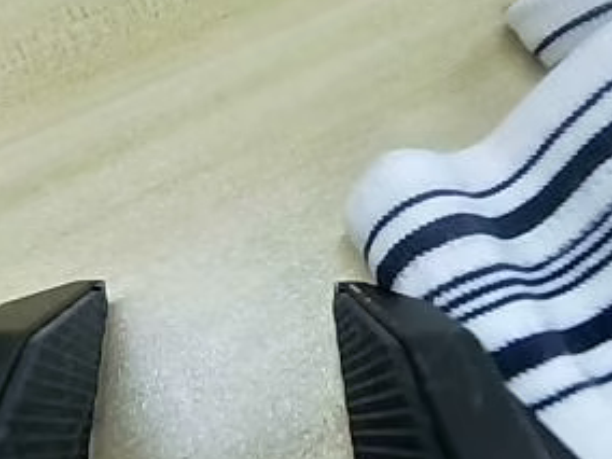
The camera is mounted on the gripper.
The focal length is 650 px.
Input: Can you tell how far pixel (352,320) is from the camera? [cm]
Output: The estimated depth of pixel (352,320) from the camera is 8.5cm.
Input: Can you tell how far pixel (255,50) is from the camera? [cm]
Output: The estimated depth of pixel (255,50) from the camera is 12.7cm.
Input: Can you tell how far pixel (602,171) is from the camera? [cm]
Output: The estimated depth of pixel (602,171) from the camera is 9.9cm.
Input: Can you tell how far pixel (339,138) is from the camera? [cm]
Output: The estimated depth of pixel (339,138) from the camera is 11.8cm.
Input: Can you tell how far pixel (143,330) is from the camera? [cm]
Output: The estimated depth of pixel (143,330) from the camera is 10.2cm.
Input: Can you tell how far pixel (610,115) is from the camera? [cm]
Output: The estimated depth of pixel (610,115) from the camera is 10.0cm.
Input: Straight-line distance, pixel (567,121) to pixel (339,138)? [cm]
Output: The segment joining pixel (567,121) and pixel (339,138) has a length of 3.6cm.
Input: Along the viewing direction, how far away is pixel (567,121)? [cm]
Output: The camera sees pixel (567,121) at a depth of 10.6cm.
